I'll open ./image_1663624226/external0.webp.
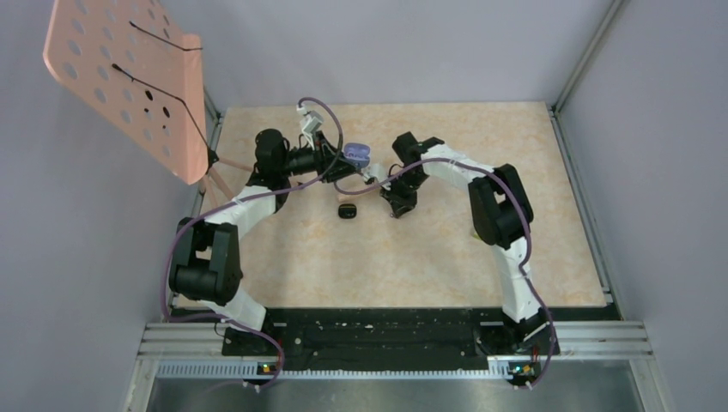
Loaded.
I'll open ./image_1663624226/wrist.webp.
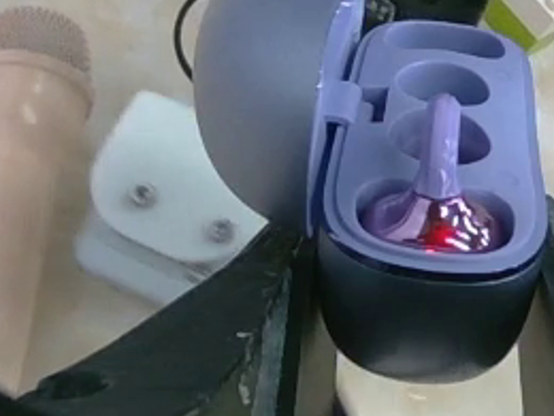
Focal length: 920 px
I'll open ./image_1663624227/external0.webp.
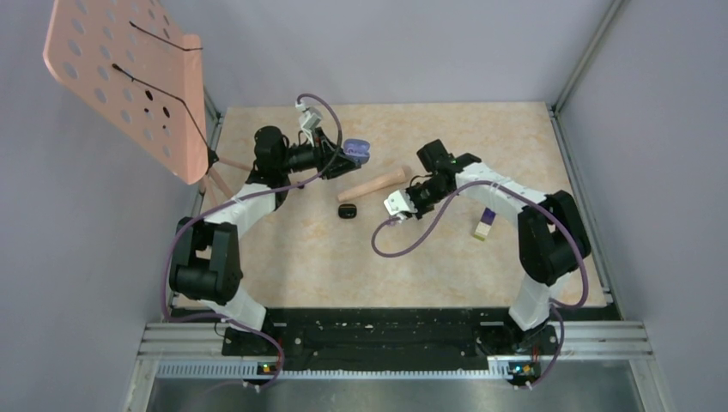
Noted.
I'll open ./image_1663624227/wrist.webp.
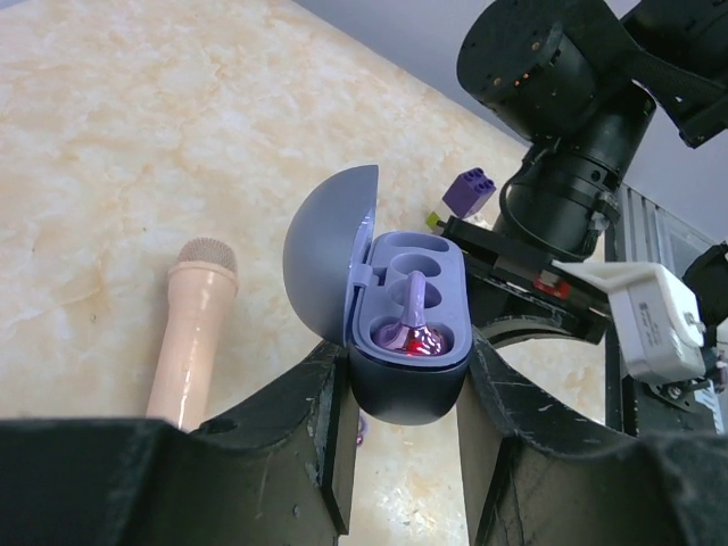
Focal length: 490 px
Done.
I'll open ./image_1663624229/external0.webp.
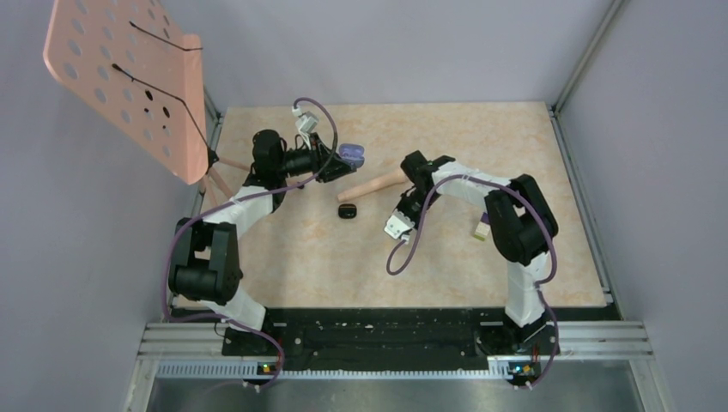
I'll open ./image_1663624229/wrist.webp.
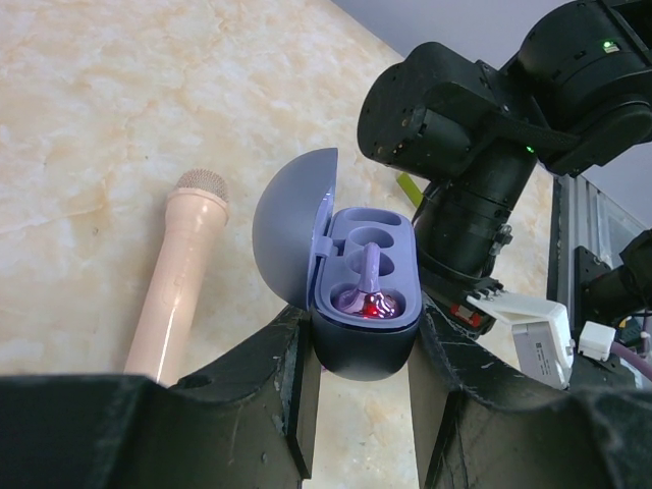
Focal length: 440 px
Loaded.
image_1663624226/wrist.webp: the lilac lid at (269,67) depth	121 millimetres
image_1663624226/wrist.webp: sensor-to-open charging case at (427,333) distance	108 millimetres
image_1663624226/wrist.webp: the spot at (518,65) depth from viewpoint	131 millimetres
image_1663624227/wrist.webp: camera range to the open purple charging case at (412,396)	106 millimetres
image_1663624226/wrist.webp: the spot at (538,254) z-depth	106 millimetres
